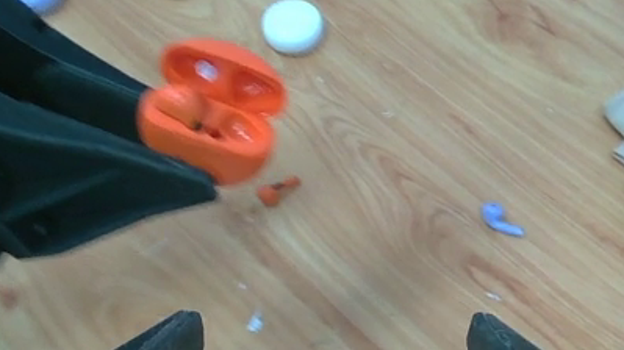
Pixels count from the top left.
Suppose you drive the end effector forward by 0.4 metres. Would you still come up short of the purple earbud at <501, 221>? no
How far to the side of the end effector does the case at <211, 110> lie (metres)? left by 0.047
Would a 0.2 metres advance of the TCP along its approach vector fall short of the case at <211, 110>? no
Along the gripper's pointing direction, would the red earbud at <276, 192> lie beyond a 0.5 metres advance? no
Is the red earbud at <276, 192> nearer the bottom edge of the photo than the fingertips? no
